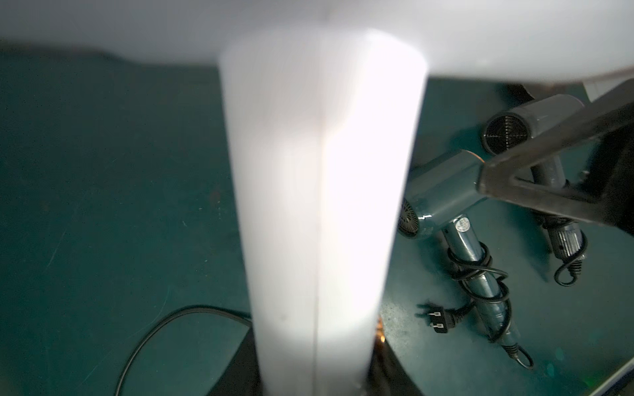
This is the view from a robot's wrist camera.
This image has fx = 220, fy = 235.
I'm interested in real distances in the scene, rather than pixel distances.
est. distance the spot at (176, 375) to the spot at (74, 265): 148mm
distance from the spot at (577, 336) to the spot at (200, 246): 571mm
nearer item, the spot at (93, 89) vs the spot at (517, 288): the spot at (93, 89)
